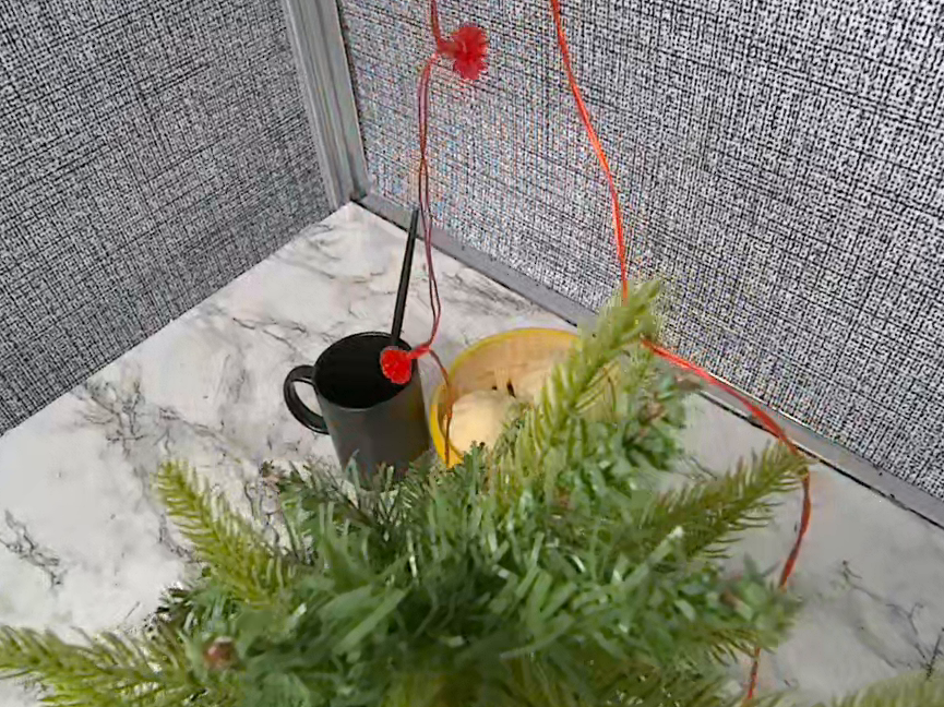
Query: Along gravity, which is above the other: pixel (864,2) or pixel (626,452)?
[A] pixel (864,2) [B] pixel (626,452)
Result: B
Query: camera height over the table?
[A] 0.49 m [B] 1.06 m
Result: A
